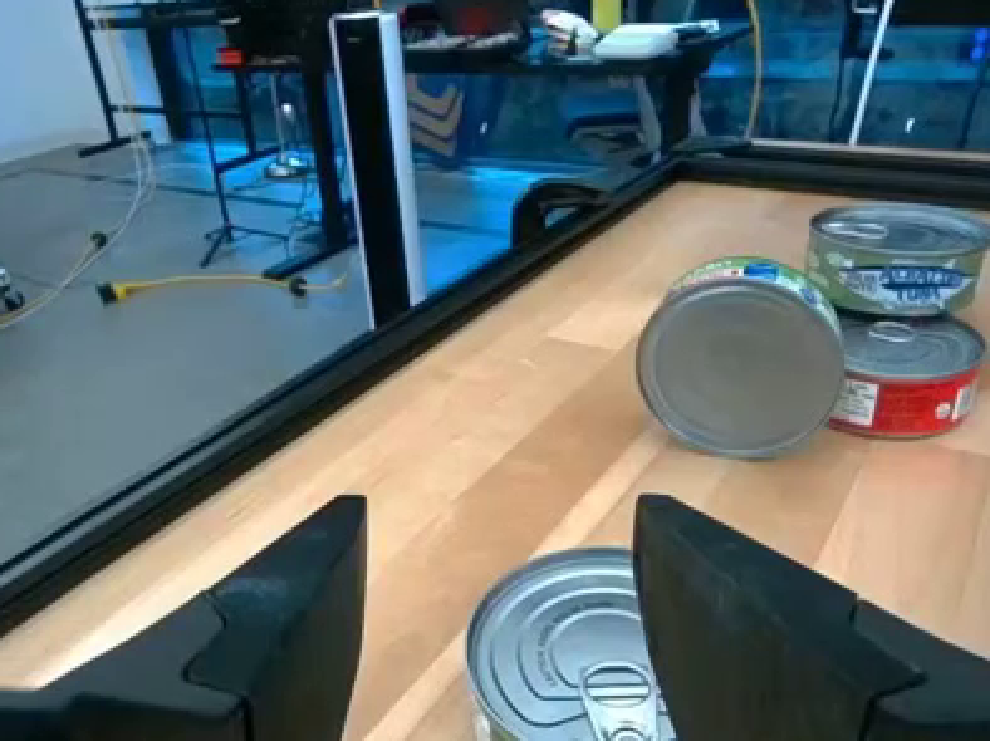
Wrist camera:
Input: I need to line up with the green-labelled tin at <893, 252>. How far sideways (m)?
Output: right 0.212 metres
Input: How far is the red-labelled tin at <915, 357> displaced sideways from the gripper fingers (m)?
Output: right 0.209 metres
Input: Report the distance the red-labelled tin at <915, 357> lies ahead of the fingertips along the gripper's heading. [m]
Output: ~0.255 metres
Input: how far left right up down to get on the lid at <559, 659>
[m]
Output: right 0.026 metres, down 0.099 metres
Input: remaining gripper advance to the green-labelled tin at <893, 252> (m)?
Output: ~0.296 metres
Input: Approach-axis distance from fingertips to the lid at <559, 659>, please. [m]
Output: ~0.099 metres
